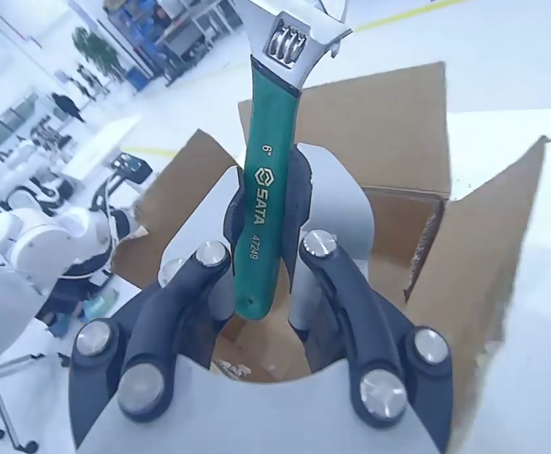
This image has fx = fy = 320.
depth to the surface at (231, 69):
372 centimeters
estimated depth of the surface at (421, 53):
174 centimeters
the surface at (435, 57) distance to camera:
164 centimeters
